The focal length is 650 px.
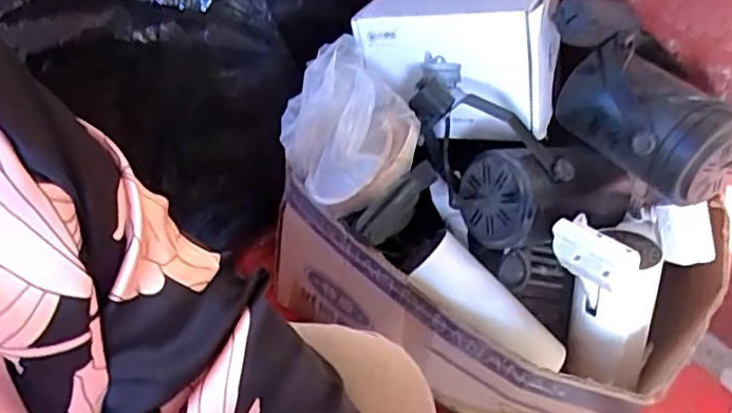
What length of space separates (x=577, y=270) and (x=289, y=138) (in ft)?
1.04

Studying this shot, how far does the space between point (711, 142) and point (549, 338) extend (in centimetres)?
24.4

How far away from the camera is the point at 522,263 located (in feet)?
2.33

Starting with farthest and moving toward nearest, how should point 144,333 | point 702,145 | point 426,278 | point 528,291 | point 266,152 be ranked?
1. point 266,152
2. point 528,291
3. point 426,278
4. point 702,145
5. point 144,333

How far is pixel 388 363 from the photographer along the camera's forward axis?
40.5 cm

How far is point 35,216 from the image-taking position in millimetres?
207

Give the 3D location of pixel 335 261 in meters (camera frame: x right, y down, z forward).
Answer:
(-0.036, 0.064, 0.755)

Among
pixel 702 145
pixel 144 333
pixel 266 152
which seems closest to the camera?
pixel 144 333

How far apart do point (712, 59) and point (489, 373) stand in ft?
1.26

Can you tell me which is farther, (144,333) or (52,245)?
(144,333)

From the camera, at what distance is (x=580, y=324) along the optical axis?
678 millimetres

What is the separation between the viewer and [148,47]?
0.78 metres

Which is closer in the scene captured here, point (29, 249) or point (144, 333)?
point (29, 249)

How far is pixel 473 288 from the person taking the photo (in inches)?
26.02

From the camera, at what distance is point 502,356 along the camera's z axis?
61.4 cm

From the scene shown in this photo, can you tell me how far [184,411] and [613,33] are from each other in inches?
21.28

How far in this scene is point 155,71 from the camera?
0.81m

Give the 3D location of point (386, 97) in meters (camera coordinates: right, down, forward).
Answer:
(0.020, -0.111, 0.666)

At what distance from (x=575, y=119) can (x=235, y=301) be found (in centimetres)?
47.1

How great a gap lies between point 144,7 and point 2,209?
59.9cm

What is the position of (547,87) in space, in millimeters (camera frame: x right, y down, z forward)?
(196, -129, 711)

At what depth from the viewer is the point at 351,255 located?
684mm
